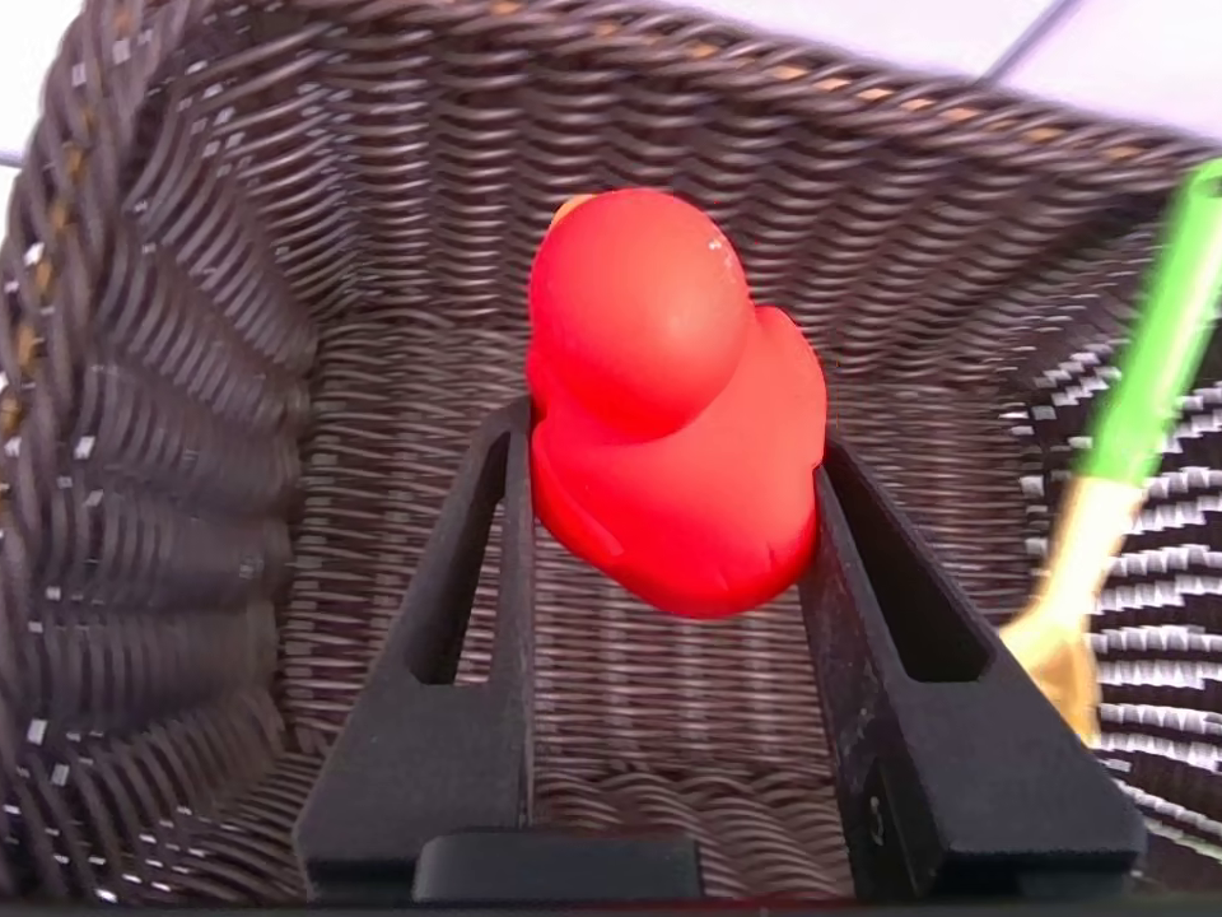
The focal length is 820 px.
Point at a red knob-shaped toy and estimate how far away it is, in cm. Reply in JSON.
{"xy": [674, 367], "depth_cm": 9.2}
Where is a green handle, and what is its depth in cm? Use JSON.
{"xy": [1217, 201], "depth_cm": 18.4}
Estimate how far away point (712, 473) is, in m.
0.10
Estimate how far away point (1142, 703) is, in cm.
23.3
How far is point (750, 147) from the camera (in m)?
0.19
